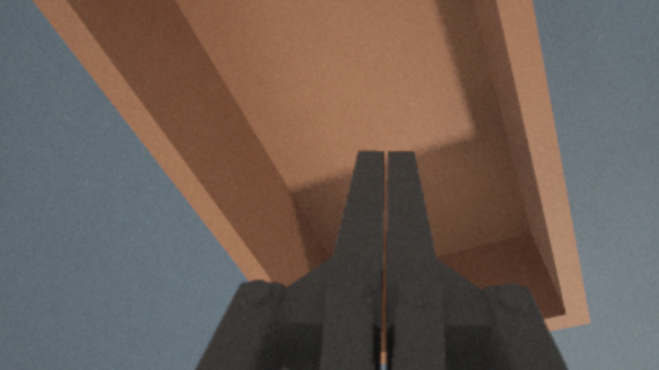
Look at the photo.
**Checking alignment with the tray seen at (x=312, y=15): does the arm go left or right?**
left

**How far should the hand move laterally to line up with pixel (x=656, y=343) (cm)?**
15.1 cm to the right

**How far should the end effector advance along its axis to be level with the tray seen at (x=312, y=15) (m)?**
0.045 m

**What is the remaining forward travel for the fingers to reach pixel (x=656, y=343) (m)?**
0.045 m

